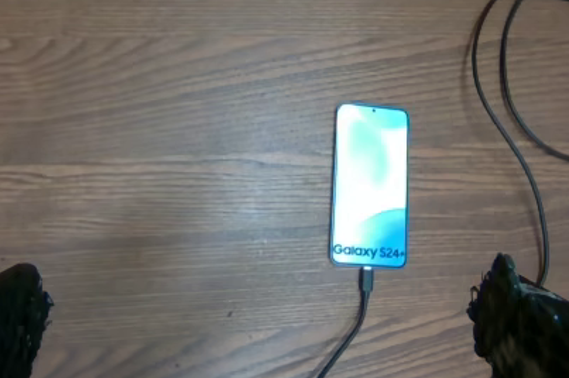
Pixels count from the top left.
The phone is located 368 millimetres from the end effector's fingertips.
